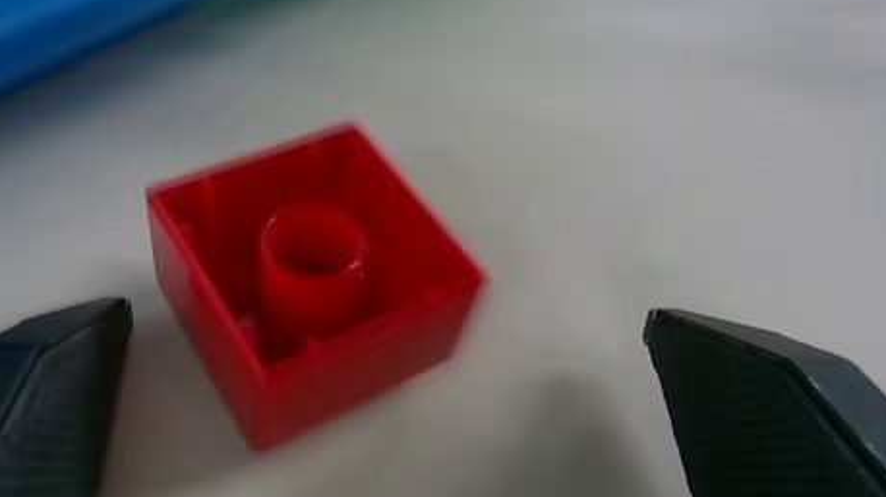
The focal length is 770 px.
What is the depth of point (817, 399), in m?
0.069
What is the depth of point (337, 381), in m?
0.092
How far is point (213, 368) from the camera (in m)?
0.100
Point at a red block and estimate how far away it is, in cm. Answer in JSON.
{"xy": [314, 281], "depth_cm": 8.9}
